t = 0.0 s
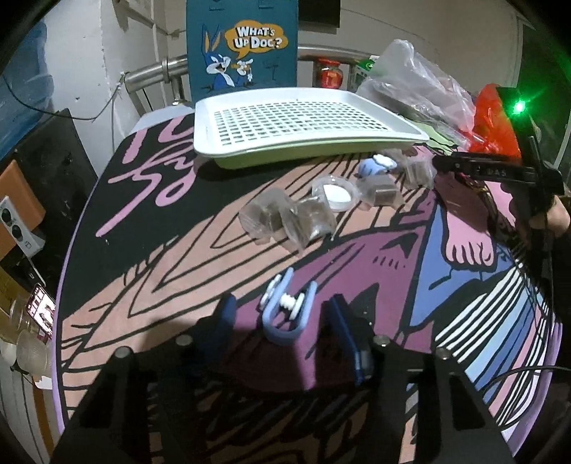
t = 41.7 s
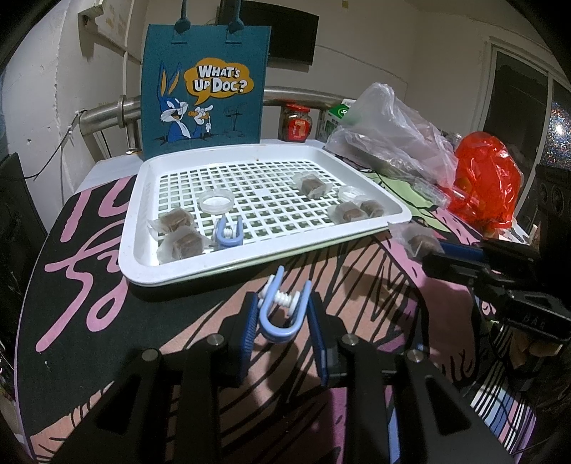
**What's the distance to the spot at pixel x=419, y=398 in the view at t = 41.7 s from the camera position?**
0.044 meters from the camera.

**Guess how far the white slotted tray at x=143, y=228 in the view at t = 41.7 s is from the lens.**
Depth: 0.177 meters.

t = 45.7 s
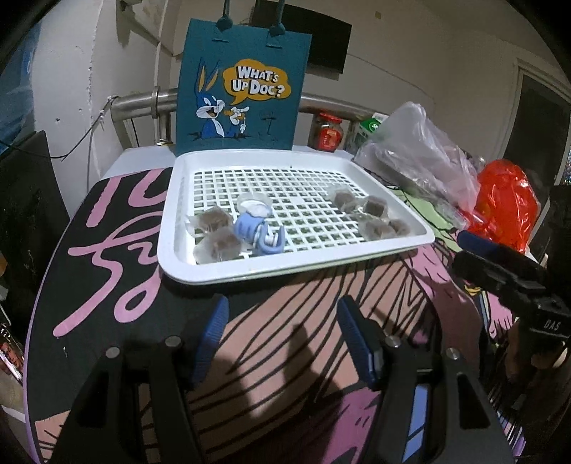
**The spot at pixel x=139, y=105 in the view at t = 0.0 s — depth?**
About 0.452 meters.

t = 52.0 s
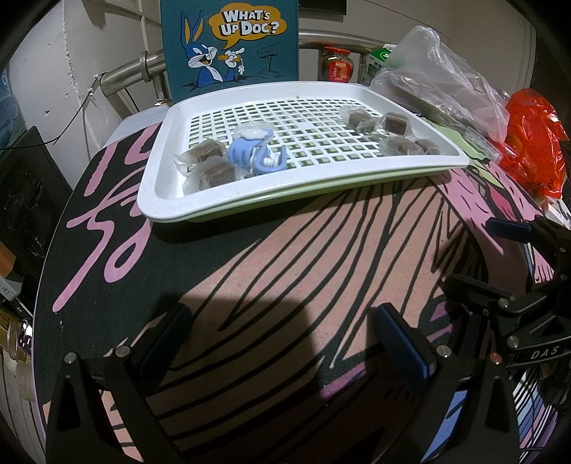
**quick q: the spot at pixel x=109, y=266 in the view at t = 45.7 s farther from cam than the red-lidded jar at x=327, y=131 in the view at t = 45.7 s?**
nope

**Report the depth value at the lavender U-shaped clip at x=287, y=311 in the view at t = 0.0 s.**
Depth: 0.125 meters.

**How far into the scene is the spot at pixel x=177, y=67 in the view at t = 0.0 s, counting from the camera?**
That's 0.376 meters.

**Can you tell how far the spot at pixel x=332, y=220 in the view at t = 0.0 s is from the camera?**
That's 0.149 meters.

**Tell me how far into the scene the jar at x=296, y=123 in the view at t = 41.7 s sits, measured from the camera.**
Estimated at 0.508 meters.

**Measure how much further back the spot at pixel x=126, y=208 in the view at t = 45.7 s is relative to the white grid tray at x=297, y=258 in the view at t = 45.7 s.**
Close to 0.068 meters.

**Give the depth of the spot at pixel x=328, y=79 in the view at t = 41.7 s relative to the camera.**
Around 1.486 meters.

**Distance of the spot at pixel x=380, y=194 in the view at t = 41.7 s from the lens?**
Close to 0.283 meters.

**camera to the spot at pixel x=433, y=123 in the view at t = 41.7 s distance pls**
Around 1.706 meters.

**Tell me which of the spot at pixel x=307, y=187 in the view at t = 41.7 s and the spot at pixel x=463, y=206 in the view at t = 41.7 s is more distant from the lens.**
The spot at pixel x=463, y=206 in the view at t = 41.7 s is more distant.

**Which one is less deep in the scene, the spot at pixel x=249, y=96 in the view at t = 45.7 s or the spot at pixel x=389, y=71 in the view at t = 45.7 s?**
The spot at pixel x=249, y=96 in the view at t = 45.7 s sits closer.

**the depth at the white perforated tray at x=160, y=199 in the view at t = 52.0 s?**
About 0.118 meters.

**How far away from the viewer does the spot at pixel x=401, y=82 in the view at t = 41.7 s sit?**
That's 1.734 meters.

